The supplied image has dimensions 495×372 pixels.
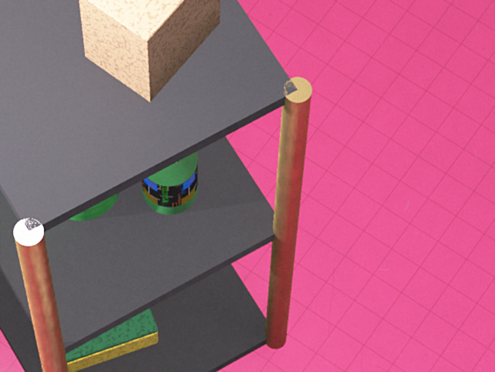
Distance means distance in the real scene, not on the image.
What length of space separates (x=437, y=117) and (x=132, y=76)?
0.632 meters

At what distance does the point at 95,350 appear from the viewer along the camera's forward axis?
6.118ft

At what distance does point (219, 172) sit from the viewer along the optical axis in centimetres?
170.7

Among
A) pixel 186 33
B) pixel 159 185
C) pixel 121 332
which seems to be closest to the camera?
pixel 186 33

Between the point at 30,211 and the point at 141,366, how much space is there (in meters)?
0.497

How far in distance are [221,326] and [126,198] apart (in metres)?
0.257

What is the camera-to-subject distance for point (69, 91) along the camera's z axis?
1461 mm

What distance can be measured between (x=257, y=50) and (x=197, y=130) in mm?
75

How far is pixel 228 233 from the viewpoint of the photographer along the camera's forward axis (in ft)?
5.529

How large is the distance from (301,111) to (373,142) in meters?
0.539

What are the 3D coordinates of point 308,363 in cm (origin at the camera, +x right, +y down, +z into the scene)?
(5.6, 16.1, 191.4)

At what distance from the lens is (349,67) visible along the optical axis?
2.039 metres

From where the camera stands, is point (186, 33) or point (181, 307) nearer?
point (186, 33)

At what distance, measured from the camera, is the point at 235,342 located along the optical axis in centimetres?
190.7

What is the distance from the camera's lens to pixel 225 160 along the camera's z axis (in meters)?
1.711

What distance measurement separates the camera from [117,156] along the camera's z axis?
1.441 meters

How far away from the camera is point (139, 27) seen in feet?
4.529

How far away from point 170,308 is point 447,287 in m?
0.257

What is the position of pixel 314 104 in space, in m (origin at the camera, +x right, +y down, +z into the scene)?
(0.064, -0.078, 2.022)

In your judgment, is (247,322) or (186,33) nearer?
(186,33)

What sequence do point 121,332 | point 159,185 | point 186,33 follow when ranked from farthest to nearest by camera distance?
point 121,332
point 159,185
point 186,33

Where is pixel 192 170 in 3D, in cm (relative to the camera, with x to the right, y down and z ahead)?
(-4.3, -1.2, 163.6)
